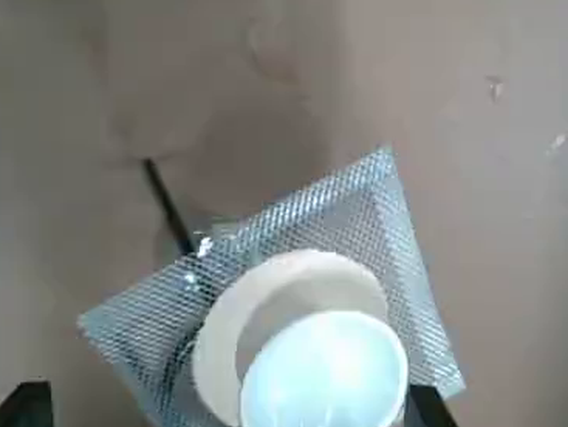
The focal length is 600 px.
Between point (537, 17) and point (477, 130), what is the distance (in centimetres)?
8.0

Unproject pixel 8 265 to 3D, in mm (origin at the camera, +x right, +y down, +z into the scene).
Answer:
(-148, 28, 317)

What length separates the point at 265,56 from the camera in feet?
1.076

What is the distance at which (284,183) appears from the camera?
35.9 cm

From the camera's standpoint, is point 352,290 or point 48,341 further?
point 48,341

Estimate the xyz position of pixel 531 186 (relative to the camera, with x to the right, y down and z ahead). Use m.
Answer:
(0.176, -0.019, 0.431)

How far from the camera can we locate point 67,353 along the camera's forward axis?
347 millimetres

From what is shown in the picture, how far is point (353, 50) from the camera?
345mm

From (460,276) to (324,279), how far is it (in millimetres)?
241

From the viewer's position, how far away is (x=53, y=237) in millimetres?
321

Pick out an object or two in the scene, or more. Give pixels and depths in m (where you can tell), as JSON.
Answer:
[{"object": "square wire mesh", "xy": [386, 223]}, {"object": "small white crucible", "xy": [321, 382], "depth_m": 0.220}]

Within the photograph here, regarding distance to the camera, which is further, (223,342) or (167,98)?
(167,98)

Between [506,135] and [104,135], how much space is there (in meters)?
0.262

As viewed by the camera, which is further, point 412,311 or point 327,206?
point 412,311

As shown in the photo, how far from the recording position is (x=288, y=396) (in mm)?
219

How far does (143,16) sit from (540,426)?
471 mm

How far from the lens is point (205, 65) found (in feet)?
1.044

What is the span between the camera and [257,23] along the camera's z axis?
0.320 metres
